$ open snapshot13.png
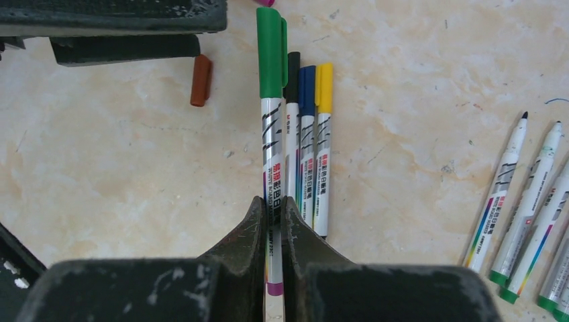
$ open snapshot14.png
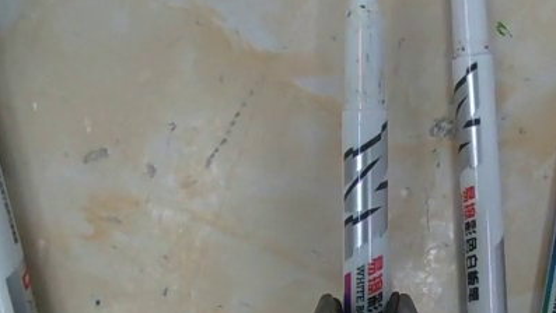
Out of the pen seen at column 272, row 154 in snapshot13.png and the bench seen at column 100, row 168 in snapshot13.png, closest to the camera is the pen.
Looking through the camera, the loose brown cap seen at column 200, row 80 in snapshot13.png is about 23.1 cm away.
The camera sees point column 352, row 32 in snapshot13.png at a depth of 23.8 cm.
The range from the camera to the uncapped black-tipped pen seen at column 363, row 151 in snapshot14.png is 13.2 cm.
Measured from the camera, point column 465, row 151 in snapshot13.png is 22.2 cm away.
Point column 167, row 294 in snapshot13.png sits 3.2 cm from the camera.
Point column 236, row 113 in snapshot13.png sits 23.6 cm from the camera.
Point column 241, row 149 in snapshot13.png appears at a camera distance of 23.3 cm.
